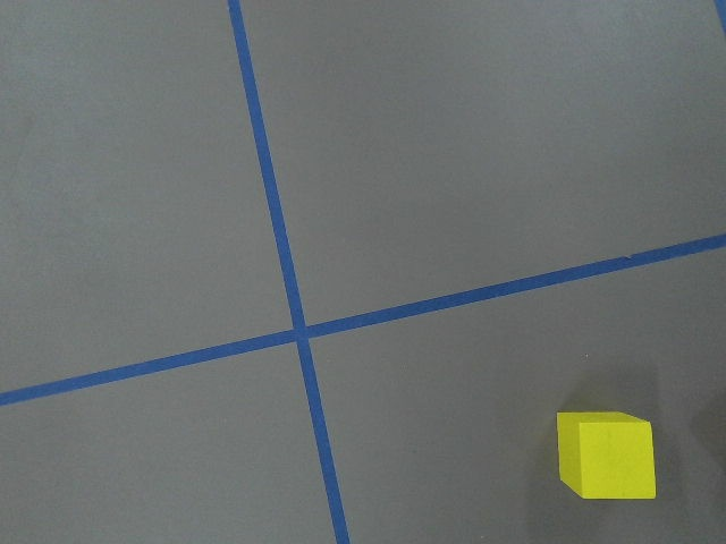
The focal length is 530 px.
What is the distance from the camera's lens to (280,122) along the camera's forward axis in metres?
0.441

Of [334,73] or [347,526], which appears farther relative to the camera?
[334,73]

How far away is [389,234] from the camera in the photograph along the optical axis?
0.429 meters

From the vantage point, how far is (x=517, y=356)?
0.415 m

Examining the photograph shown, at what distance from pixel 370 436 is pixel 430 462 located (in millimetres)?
51

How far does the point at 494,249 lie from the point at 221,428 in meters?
0.261

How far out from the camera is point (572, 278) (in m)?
0.420

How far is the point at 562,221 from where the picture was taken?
42.4cm

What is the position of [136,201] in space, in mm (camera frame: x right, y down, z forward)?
(-189, -61, 439)

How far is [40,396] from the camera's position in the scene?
16.83 inches

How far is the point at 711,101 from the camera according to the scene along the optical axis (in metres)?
0.429

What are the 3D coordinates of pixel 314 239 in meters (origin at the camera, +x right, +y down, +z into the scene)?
(-0.040, -0.028, 0.431)

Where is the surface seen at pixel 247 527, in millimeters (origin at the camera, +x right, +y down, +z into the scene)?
(-90, 198, 411)

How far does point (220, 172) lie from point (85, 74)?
0.491 ft

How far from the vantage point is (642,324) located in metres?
0.414

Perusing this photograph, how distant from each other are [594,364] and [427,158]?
0.212 meters

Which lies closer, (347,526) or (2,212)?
(347,526)

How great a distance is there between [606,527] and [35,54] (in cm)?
61.1

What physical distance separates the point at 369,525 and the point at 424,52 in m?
0.385

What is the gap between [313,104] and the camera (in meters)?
0.441
